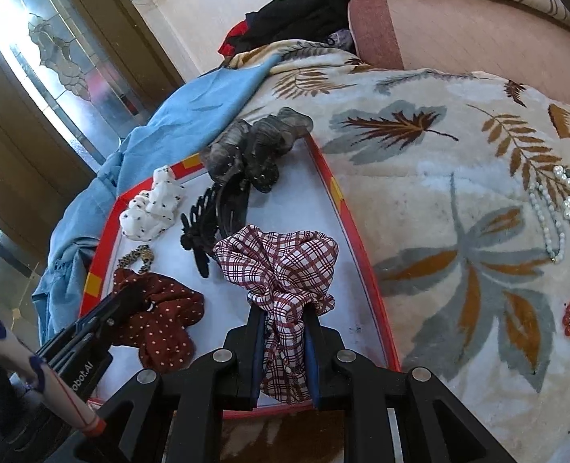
Operator: Say which is more distant from the camera: point <473, 201> or point <242, 403>.
Robot: Point <473, 201>
Operator: Work out how far point <360, 301> is from the camera's viewpoint.
Robot: 14.1 cm
Operator: Of point <405, 100> and point <306, 242>, is the latter farther from the camera? True or false?
Robot: False
Operator: Assess if point <102, 223> is at a larger distance from the camera than point <204, 417>. True or false?
Robot: True
Operator: How far off is point <473, 201> from point <306, 242>?
Robot: 14.3 cm
